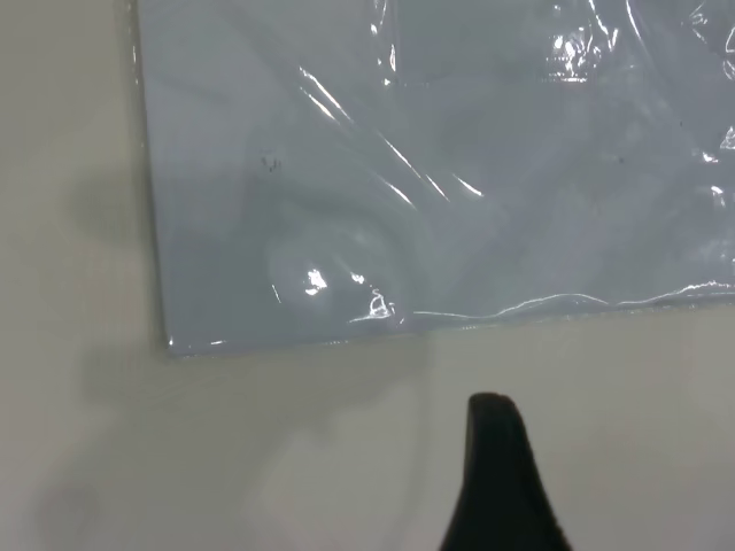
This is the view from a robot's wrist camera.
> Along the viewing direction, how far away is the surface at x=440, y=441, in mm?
352 mm.
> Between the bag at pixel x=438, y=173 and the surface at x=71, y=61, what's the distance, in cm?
17.1 cm.
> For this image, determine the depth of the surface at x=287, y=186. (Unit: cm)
32.8 cm.
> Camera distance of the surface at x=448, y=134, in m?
0.344 m.
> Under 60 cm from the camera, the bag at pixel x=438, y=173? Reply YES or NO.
YES.
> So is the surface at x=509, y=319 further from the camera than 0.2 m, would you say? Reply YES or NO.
YES.
